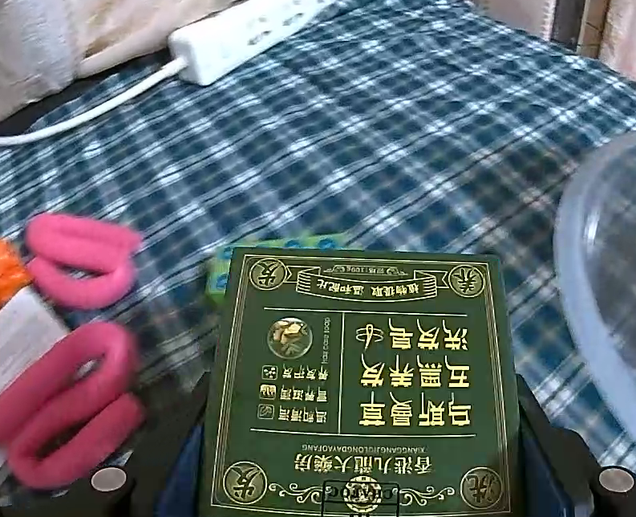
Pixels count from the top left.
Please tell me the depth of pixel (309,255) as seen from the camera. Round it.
0.11 m from the camera.
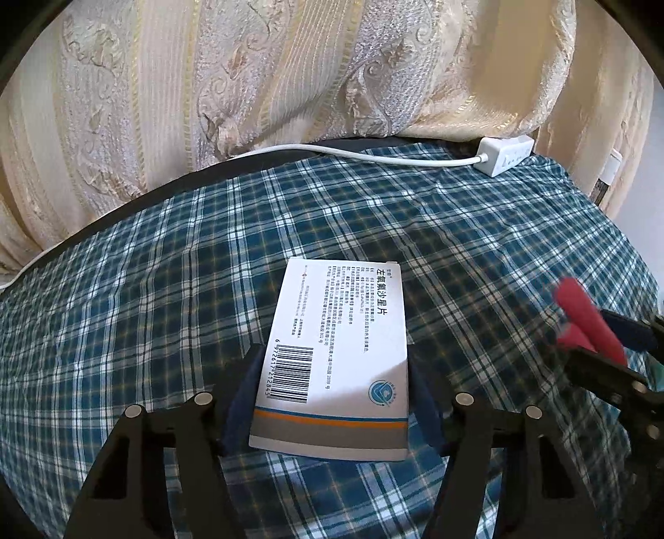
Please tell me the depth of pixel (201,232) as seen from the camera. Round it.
0.19 m from the camera.
